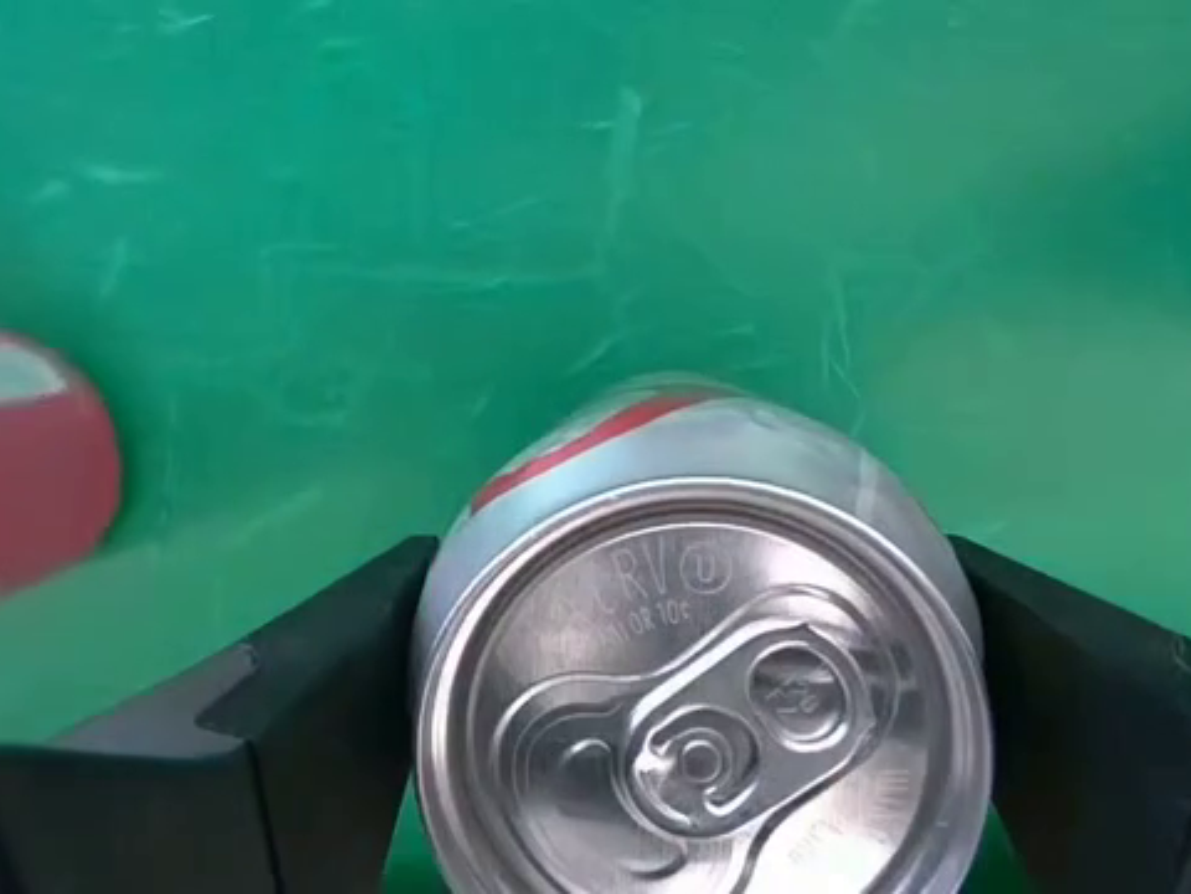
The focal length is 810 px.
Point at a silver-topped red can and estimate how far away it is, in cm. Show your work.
Location: (708, 684)
Edge pixels: (413, 634), (981, 634)
Size in the image = 981 - 413 = 568 px
Actual size: about 6.0 cm
Distance = focal length * actual size / size in the image = 810 * 6.0 / 568 = 8.6 cm
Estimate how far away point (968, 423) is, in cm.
20.6
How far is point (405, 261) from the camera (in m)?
0.206
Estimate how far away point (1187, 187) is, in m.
0.194
